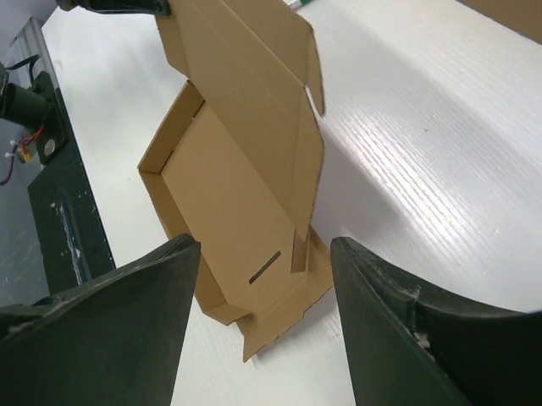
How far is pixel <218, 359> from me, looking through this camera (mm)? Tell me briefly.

The camera is separated from pixel <218, 359> by 333 millimeters.

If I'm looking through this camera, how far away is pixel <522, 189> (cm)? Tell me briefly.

From where the picture was taken, pixel <522, 189> is about 24.2 centimeters away.

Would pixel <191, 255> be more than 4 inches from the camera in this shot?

Yes.

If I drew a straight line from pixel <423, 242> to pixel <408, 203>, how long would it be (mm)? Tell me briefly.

The vector from pixel <423, 242> to pixel <408, 203> has a length of 34 millimeters.

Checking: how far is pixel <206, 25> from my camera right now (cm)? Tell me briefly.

The estimated depth of pixel <206, 25> from the camera is 23.4 centimeters.

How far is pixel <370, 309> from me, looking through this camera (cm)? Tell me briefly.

Measured from the camera, pixel <370, 309> is 9.6 centimeters away.

